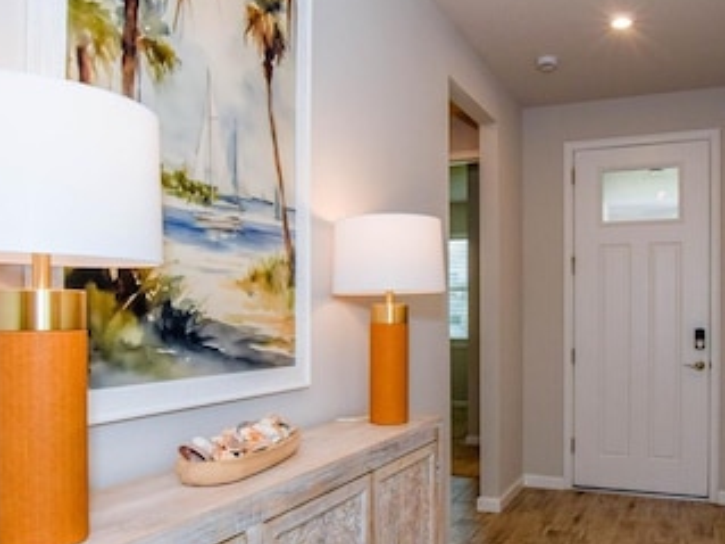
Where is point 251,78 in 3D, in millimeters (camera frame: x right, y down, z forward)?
(-287, -511, 1892)

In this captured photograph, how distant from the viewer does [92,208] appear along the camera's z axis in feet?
3.27

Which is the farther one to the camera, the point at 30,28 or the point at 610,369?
the point at 610,369

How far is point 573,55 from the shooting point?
366 centimetres

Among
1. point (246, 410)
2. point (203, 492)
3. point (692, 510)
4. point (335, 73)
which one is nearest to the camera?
point (203, 492)

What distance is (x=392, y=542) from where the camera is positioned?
1.83 metres

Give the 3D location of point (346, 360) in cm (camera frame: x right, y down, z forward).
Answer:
(-5, 31, 233)

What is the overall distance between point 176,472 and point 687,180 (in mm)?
3789

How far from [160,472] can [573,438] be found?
348 centimetres

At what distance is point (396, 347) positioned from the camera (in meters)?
2.11

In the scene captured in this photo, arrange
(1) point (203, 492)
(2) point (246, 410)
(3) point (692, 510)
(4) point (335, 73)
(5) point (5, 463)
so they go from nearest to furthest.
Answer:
(5) point (5, 463)
(1) point (203, 492)
(2) point (246, 410)
(4) point (335, 73)
(3) point (692, 510)

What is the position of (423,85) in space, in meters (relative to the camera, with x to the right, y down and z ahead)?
(0.29, -0.82, 3.03)

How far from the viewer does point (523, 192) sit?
4641 millimetres

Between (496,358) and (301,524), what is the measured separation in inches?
108

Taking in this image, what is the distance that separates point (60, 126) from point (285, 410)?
1182mm

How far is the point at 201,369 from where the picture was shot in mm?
1658

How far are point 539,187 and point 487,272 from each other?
2.93ft

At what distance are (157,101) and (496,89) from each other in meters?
2.88

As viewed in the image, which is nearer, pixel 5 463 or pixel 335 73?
pixel 5 463

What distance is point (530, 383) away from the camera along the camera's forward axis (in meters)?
4.53

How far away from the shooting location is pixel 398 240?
210cm

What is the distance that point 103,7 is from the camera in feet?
4.79

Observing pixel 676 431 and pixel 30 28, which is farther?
pixel 676 431
